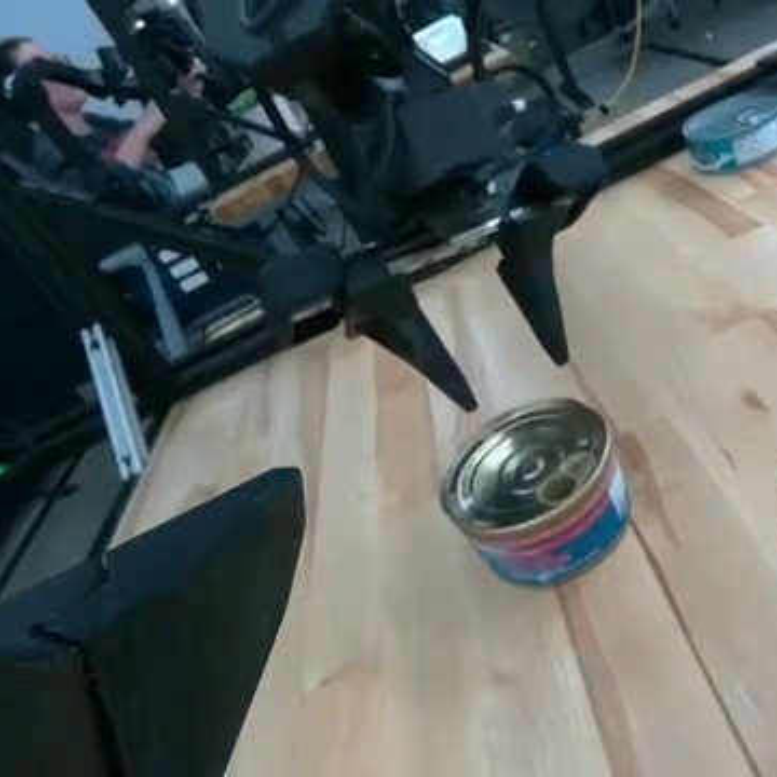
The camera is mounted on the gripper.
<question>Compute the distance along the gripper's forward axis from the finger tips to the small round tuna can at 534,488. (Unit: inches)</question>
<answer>7.2 inches.</answer>
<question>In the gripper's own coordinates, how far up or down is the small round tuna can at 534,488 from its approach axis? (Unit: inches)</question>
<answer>3.8 inches down.</answer>
